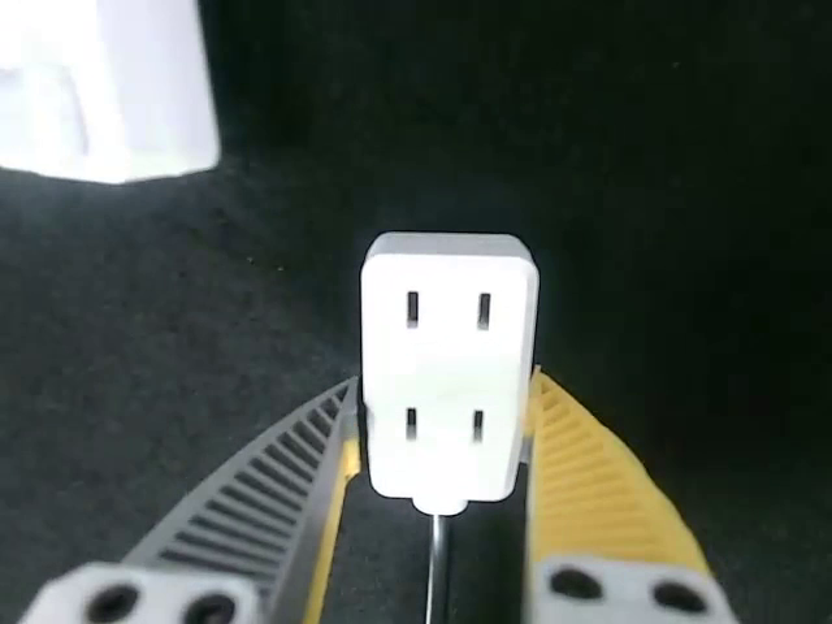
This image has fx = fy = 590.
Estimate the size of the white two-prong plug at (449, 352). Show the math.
Actual size: about 5.6 cm
Edge pixels: (449, 234), (449, 514)
Apparent size = 514 - 234 = 280 px
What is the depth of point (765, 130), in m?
0.103
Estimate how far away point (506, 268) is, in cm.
9.9
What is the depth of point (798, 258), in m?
0.112
